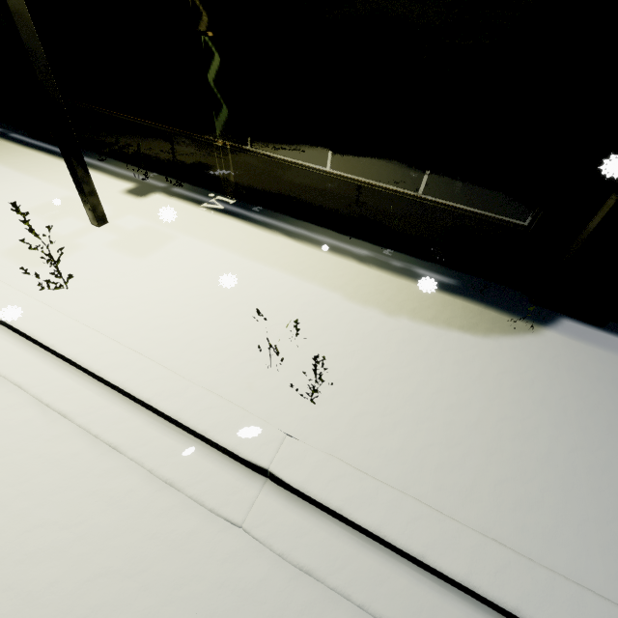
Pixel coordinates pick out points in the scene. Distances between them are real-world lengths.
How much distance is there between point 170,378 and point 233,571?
5.47 ft

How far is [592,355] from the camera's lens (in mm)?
3879

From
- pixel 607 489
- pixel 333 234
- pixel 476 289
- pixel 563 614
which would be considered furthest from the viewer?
pixel 333 234

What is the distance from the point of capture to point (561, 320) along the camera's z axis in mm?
4328

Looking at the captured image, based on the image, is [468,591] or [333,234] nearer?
[468,591]

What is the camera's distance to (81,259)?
426 centimetres

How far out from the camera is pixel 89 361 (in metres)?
3.07

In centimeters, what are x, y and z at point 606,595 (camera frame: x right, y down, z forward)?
(210, 202, 218)

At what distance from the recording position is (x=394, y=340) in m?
3.73

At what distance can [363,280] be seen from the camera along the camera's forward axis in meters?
4.54

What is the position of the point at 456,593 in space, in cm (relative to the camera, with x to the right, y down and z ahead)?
(107, 207, 225)

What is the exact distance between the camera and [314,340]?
11.8ft

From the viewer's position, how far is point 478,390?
10.9 feet

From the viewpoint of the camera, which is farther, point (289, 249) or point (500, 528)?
point (289, 249)

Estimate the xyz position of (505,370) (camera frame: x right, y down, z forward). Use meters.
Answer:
(2.27, 0.71, 3.56)

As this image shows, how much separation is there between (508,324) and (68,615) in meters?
5.08

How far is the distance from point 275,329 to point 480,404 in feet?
7.69

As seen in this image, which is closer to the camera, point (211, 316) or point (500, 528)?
point (500, 528)

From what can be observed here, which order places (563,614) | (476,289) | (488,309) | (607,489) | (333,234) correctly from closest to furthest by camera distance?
(563,614), (607,489), (488,309), (476,289), (333,234)

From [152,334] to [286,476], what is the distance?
6.93ft

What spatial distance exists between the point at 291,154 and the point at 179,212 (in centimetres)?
218

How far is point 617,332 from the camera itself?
4.25 meters

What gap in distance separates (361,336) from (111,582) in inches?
118
